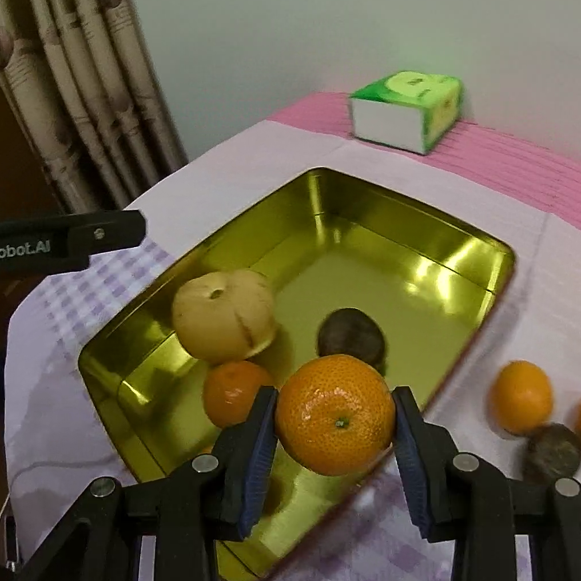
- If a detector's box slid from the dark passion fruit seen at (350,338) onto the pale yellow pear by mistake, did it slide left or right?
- Left
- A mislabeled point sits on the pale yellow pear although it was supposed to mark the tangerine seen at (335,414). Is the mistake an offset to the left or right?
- Left
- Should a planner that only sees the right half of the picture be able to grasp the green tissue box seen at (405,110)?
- Yes
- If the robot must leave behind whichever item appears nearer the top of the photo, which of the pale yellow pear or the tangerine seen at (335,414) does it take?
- The tangerine
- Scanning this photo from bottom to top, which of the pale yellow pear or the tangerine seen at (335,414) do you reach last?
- The pale yellow pear
